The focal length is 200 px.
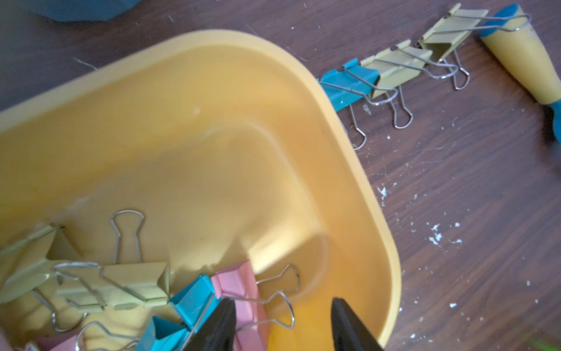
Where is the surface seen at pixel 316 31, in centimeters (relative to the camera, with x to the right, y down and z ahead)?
(2.9, -11.7, 15.5)

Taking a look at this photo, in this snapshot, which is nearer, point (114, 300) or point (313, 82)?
point (313, 82)

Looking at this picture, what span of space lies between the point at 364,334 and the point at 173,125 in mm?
131

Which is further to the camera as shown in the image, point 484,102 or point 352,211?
point 484,102

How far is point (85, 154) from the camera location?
0.313 feet

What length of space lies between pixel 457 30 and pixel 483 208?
0.155 metres

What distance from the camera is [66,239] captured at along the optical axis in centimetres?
12.1

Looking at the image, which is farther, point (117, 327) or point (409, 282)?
point (409, 282)

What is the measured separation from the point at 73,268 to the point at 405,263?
0.246 m

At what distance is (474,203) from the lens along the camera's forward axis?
192 mm

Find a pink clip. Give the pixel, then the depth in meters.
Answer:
(240,285), 0.129 meters

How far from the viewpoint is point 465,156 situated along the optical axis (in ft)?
0.618

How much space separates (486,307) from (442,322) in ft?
0.183

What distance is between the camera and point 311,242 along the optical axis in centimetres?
15.4

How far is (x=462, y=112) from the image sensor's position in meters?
0.186

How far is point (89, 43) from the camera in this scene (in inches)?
4.88

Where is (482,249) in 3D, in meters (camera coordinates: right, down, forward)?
(0.202, 0.056, 0.196)

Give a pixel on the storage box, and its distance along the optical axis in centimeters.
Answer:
(213,121), 13.1 centimeters

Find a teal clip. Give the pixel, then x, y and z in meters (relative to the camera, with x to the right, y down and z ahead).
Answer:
[195, 297], at (-0.057, 0.067, 0.130)

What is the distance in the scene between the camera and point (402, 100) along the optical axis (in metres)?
0.172
